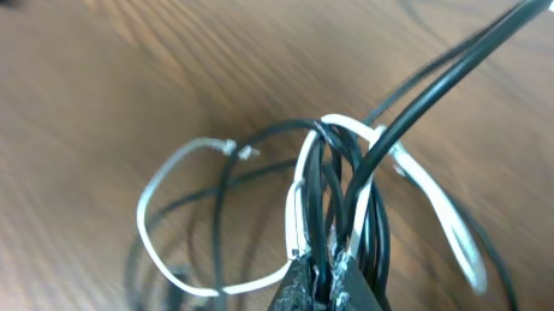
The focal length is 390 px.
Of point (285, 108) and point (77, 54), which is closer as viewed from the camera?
point (285, 108)

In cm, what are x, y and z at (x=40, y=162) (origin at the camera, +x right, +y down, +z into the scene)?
(-17.8, 0.5, 31.4)

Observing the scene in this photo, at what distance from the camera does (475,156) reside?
0.981 feet

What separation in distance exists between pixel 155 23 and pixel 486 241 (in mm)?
354

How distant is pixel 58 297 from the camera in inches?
10.20

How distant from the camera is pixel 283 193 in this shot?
0.290 m

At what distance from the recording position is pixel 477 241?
262 millimetres

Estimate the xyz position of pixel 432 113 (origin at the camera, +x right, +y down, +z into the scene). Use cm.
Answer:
(13.4, -3.6, 32.3)

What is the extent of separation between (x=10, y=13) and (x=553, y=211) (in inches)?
20.54

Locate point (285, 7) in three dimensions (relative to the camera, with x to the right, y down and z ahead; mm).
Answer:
(10, -154, 403)

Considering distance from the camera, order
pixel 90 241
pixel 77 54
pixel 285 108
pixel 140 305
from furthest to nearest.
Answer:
pixel 77 54 → pixel 285 108 → pixel 90 241 → pixel 140 305

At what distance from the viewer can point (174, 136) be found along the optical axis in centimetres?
32.2

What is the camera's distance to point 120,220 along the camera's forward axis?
0.285 metres

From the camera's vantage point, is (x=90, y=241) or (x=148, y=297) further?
(x=90, y=241)

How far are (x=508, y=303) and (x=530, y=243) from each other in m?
0.049

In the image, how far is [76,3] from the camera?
16.34 inches

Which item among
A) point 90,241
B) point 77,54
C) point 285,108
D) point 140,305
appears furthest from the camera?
point 77,54

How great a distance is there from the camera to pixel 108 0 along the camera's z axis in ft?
1.366

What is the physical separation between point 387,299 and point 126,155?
219mm

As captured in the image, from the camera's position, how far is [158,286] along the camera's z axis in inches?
10.19

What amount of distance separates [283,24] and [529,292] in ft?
1.020

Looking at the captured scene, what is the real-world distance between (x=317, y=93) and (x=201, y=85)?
102 mm
